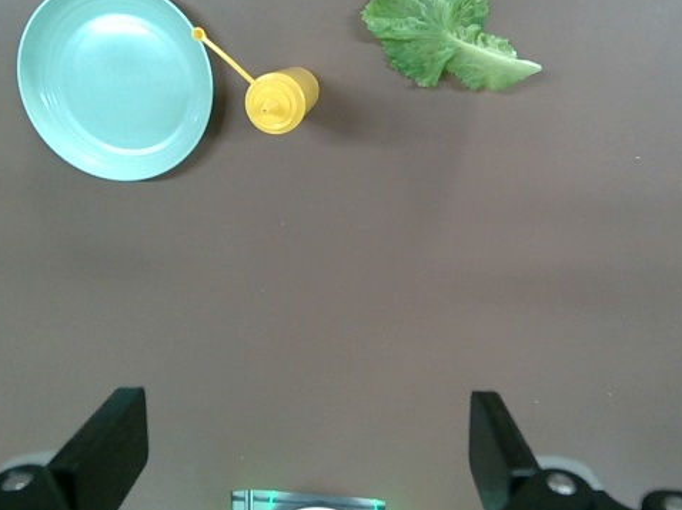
Left or right: which way must the jaws travel to line up with the lettuce leaf? -> Confirmed: right.
Moving forward 75 cm along where it's aimed, does the hand stay short of the lettuce leaf? True or false? -> false
